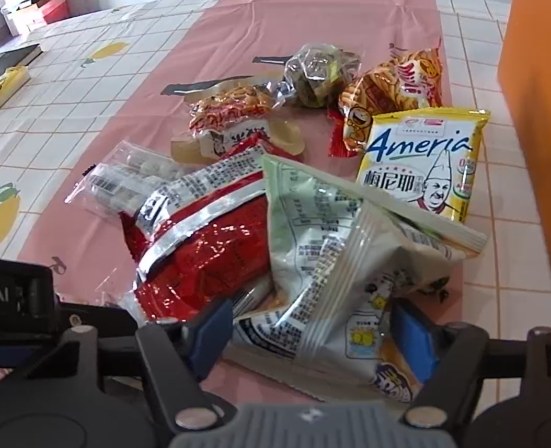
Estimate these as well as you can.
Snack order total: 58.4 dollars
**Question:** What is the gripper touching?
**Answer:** A crumpled pale wrapper

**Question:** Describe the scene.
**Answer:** Several snack-like packets and wrappers lie on a pinkish strip over a white tiled-pattern surface. A black gripper reaches in from the bottom edge, around a crumpled wrapper. Part of an orange object shows along the right edge.

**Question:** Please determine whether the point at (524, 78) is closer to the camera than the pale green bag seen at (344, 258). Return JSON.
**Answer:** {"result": false}

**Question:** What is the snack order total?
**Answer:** The snack order total is 58.4 dollars.

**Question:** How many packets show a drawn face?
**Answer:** One

